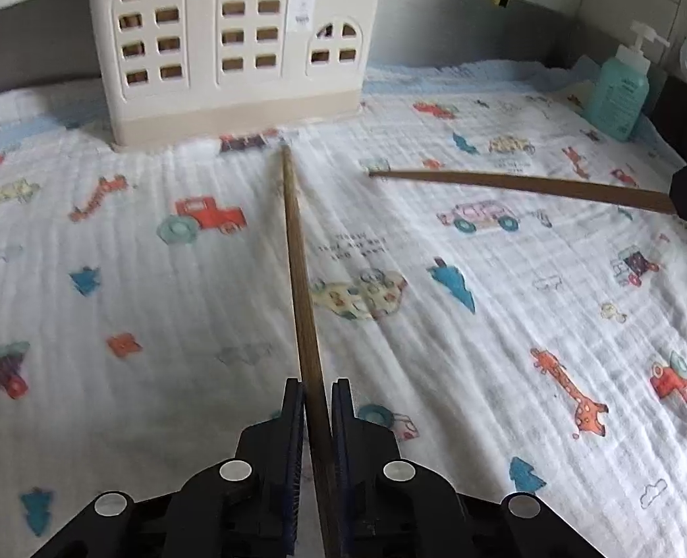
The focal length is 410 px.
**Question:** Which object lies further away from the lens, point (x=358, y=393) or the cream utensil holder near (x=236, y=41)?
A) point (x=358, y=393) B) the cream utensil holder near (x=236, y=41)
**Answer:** B)

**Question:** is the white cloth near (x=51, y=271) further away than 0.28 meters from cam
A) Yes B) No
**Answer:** B)

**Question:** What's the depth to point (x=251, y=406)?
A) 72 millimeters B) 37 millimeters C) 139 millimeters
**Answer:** C)

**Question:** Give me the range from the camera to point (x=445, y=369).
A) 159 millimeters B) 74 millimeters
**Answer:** A)

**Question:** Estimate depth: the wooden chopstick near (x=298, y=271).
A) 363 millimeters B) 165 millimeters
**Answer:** B)

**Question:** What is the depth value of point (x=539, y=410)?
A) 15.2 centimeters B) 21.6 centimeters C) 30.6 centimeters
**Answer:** A)

